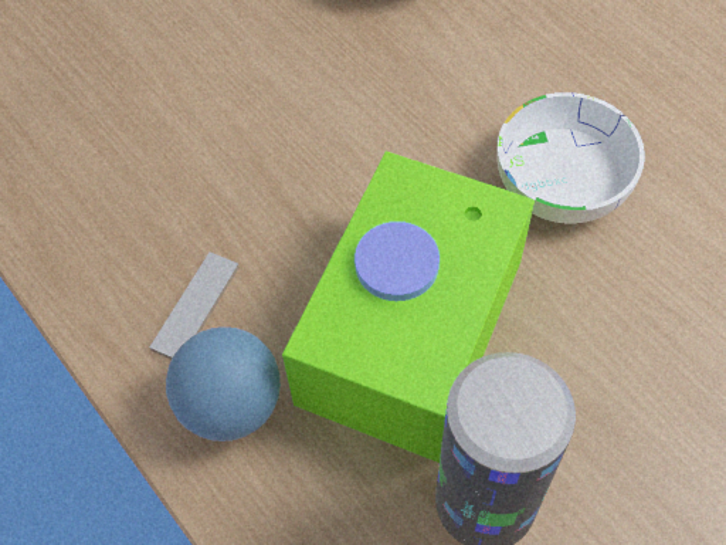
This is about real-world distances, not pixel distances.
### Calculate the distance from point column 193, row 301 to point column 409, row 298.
About 14 centimetres.

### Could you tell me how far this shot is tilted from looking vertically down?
About 30°.

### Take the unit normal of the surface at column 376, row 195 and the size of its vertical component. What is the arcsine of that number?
About 90°.

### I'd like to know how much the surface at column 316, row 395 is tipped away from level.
About 90°.

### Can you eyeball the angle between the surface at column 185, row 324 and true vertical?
About 90°.

